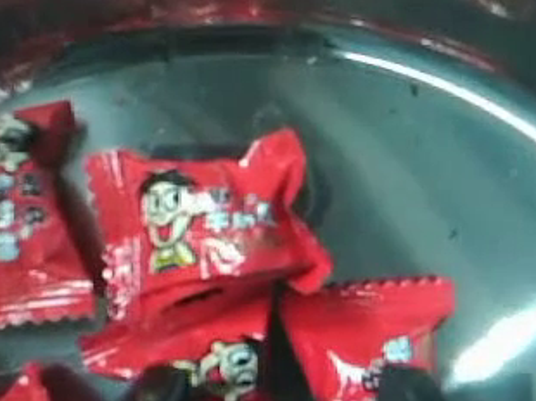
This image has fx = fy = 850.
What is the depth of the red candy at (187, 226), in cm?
13.1
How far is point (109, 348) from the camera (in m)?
0.133
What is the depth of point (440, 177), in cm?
14.6
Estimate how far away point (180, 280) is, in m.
0.127
